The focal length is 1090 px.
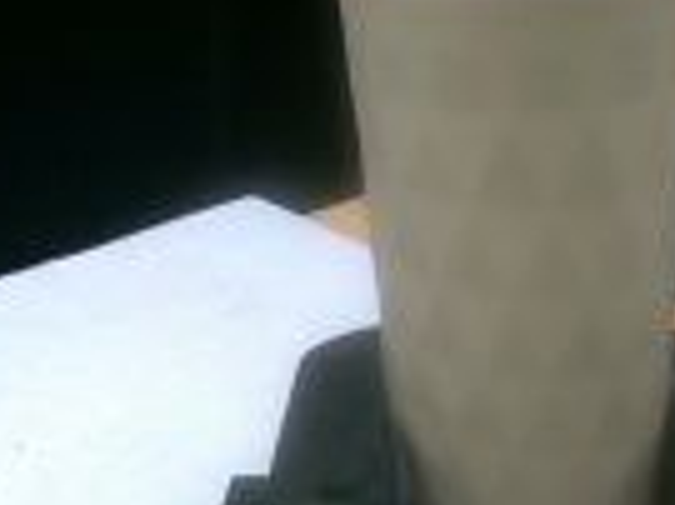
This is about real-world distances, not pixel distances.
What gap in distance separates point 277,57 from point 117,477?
1.104 meters

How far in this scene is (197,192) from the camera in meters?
1.391

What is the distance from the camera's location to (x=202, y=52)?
1.340 meters

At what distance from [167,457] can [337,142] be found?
1174 mm

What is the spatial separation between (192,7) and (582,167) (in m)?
1.281

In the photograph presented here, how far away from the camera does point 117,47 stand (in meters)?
1.262

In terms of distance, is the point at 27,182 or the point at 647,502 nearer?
the point at 647,502

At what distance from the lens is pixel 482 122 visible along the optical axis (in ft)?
0.238

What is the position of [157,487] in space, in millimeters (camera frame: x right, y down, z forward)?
(-58, 77, 354)

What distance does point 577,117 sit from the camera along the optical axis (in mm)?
72

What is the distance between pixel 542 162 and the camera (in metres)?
0.073

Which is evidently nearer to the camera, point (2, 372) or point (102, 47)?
point (2, 372)

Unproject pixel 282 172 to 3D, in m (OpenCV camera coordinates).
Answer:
(-0.069, -0.102, 1.473)

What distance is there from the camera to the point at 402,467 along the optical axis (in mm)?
90

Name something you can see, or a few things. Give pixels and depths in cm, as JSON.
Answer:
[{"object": "white cylindrical tool handle", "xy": [522, 292], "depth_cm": 7.7}]

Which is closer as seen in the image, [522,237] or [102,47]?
[522,237]

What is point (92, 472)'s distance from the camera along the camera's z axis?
362 millimetres
